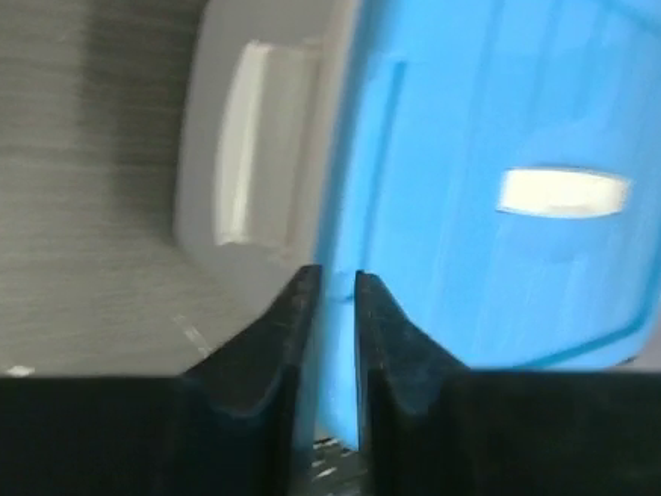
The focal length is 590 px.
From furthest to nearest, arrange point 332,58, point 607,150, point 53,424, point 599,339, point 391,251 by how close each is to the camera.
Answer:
point 599,339 → point 607,150 → point 391,251 → point 332,58 → point 53,424

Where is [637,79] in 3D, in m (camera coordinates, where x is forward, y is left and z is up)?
(0.337, -0.180, 0.099)

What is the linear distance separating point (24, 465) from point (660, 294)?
473mm

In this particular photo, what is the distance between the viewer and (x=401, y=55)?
0.22 meters

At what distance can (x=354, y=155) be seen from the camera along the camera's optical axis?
0.22m

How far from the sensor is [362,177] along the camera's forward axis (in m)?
0.23

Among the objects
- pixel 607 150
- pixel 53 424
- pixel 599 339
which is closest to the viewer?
pixel 53 424

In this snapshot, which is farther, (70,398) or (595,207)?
(595,207)

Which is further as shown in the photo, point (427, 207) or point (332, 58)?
point (427, 207)

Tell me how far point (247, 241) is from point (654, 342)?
828 mm

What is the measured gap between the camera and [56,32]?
312 mm

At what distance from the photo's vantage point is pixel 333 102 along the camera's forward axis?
0.22 m

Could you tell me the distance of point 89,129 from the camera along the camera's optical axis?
0.34 m

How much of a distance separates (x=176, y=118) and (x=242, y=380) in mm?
310

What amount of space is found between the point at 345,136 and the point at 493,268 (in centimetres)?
12.3

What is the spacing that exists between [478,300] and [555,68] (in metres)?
0.12

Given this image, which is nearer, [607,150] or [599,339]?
[607,150]

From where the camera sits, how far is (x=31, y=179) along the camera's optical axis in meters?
0.33

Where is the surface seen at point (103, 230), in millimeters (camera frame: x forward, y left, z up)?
(357, 136, 11)

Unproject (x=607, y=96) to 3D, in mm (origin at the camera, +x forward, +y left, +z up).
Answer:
(322, -155, 85)

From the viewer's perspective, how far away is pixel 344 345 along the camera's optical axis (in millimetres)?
244

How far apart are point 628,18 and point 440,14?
5.85 inches

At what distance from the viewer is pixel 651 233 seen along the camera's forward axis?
0.40 meters
